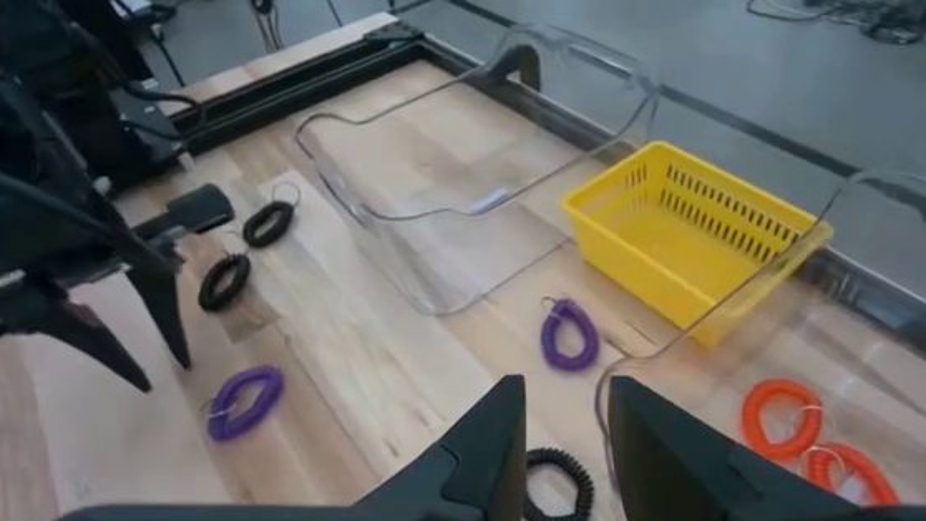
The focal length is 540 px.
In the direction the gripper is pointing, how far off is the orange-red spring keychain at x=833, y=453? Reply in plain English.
Something like 16.2 cm.
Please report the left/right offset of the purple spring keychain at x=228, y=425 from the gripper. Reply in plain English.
20.3 cm left, approximately.
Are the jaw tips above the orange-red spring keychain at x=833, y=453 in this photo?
Yes.
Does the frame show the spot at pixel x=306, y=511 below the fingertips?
Yes.
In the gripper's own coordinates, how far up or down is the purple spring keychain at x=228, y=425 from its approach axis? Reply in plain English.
The gripper's vertical error to the purple spring keychain at x=228, y=425, expressed in its own frame, is 14.7 cm down.
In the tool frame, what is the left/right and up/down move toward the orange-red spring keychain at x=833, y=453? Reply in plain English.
It's 17.1 cm right and 13.4 cm down in the gripper's frame.
